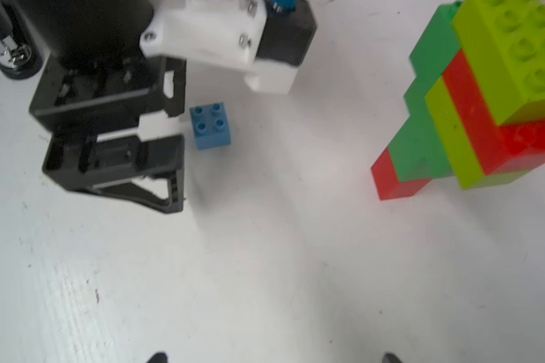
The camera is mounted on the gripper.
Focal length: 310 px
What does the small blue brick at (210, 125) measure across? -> Edge to edge, the small blue brick at (210, 125) spans 3.2 centimetres.
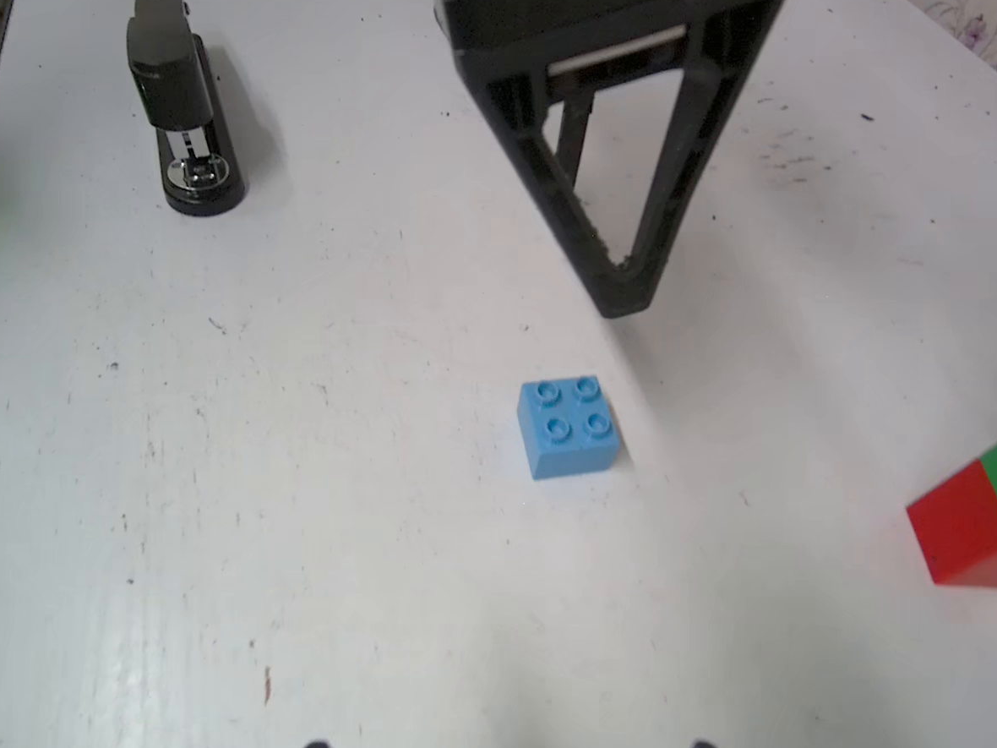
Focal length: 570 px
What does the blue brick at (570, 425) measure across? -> Edge to edge, the blue brick at (570, 425) spans 3.6 centimetres.
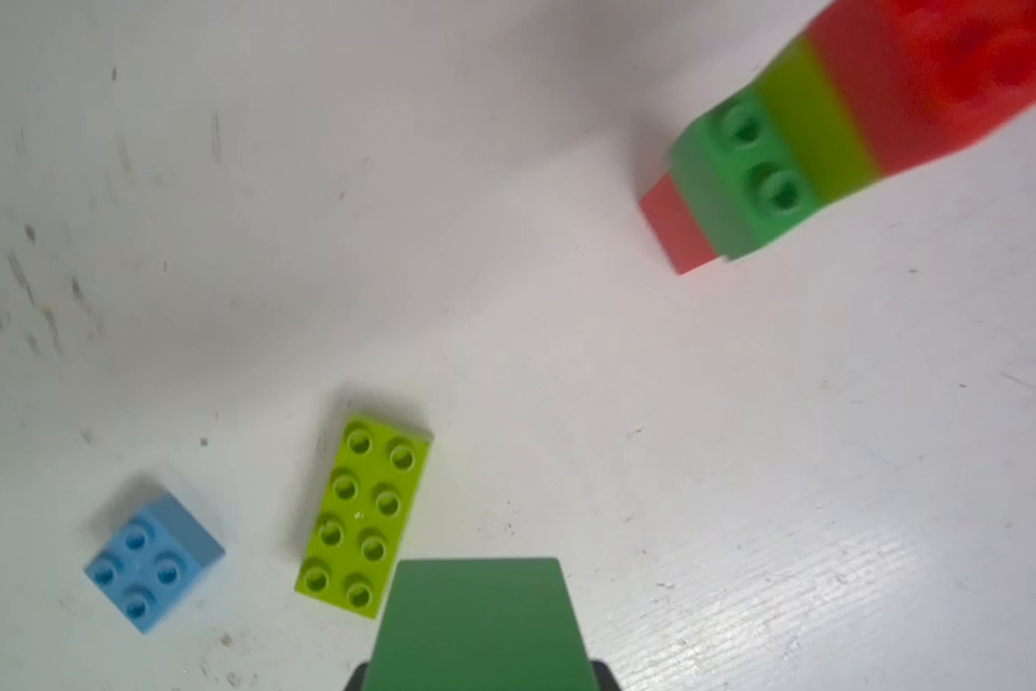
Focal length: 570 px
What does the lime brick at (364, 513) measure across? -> Edge to edge, the lime brick at (364, 513) spans 3.1 centimetres.
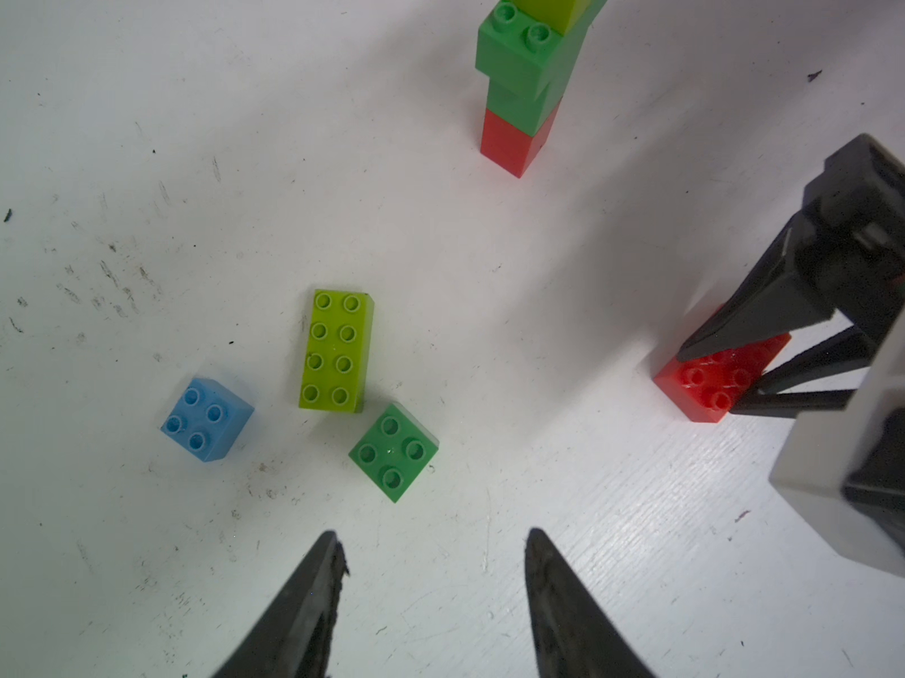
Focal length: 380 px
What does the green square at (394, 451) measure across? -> Edge to edge, the green square at (394, 451) spans 3.1 centimetres.
